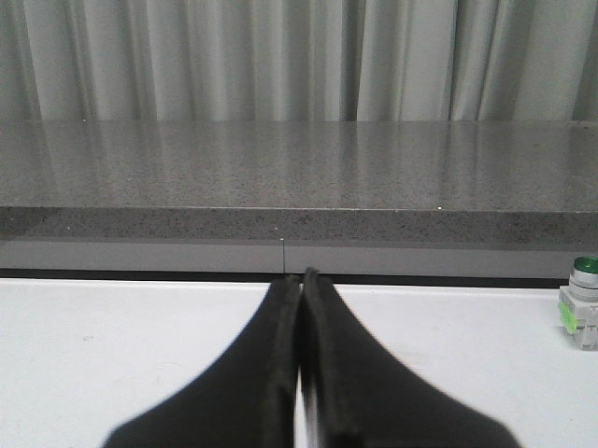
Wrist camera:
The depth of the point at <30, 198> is 58 cm.
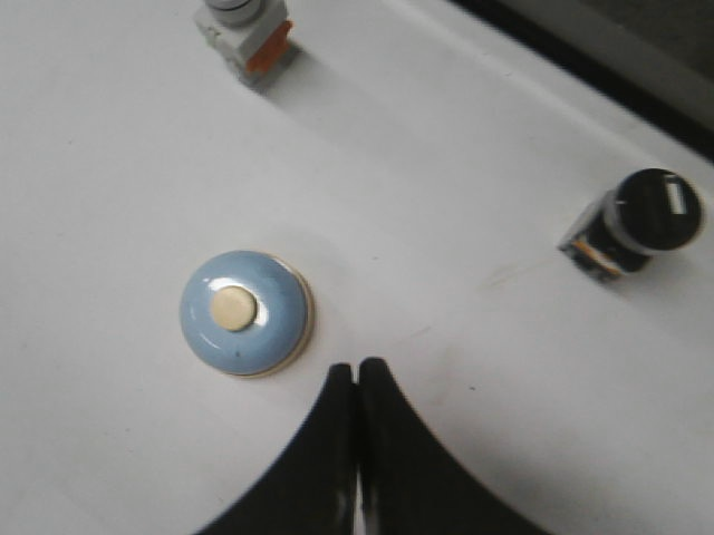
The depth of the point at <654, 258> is 28 cm.
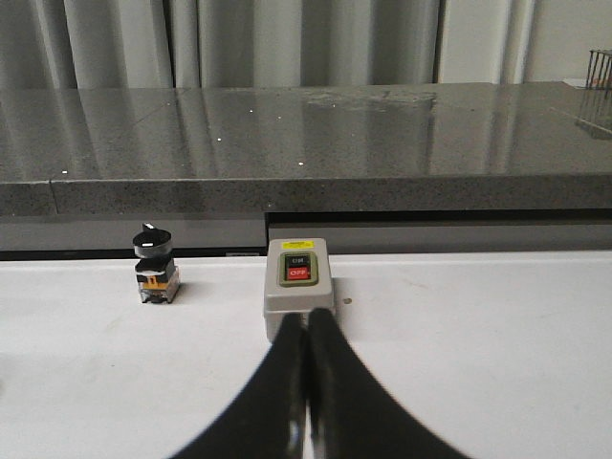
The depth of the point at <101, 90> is 105 cm.
